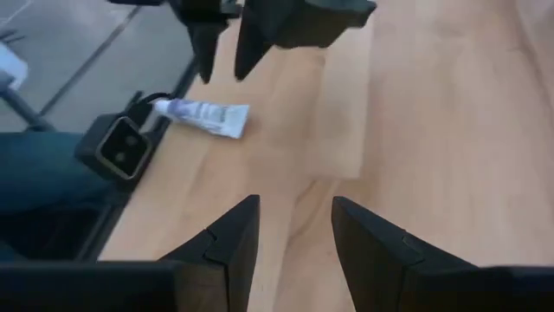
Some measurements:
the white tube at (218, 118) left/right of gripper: Left
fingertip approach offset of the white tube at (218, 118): 16 centimetres
